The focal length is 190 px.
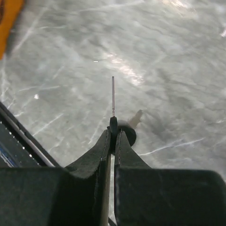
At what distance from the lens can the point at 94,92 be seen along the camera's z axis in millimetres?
238

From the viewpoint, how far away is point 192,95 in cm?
17.9

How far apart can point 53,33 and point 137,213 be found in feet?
0.87

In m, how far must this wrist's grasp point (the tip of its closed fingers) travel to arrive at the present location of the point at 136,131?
0.08

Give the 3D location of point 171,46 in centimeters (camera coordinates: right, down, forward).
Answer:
(5.8, -6.5, 17.8)

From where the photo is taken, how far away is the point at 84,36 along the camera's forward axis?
22.5 cm

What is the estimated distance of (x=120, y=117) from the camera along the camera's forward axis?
0.23 meters

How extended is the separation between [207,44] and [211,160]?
115 mm

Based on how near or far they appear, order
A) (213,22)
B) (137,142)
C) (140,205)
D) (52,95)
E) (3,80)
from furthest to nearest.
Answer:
1. (3,80)
2. (52,95)
3. (137,142)
4. (213,22)
5. (140,205)

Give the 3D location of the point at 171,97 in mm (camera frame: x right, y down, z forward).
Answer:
(61, -16, 190)

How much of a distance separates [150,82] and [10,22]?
0.23m

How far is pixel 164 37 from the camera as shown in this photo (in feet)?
0.59

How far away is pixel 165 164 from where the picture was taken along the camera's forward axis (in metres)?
0.21

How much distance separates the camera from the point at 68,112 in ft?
0.89

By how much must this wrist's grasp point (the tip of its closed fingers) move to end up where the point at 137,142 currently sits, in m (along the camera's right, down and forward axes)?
(0.028, 0.019, 0.075)

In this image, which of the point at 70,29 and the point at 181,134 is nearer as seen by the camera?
the point at 181,134

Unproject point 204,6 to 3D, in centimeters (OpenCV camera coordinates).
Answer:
(8.0, -9.3, 15.6)

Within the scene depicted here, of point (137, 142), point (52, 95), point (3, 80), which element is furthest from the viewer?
point (3, 80)

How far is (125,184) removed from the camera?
3.2cm

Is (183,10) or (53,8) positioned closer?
(183,10)

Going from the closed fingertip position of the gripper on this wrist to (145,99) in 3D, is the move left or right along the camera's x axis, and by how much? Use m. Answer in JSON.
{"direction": "right", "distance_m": 0.035}

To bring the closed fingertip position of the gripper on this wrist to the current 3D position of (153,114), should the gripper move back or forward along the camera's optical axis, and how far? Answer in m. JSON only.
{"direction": "forward", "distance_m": 0.055}

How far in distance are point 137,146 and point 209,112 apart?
3.58 inches

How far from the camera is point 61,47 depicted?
0.809ft

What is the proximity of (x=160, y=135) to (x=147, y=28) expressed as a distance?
4.51 inches

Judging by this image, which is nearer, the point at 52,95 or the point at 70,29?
the point at 70,29

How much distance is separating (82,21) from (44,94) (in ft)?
0.41
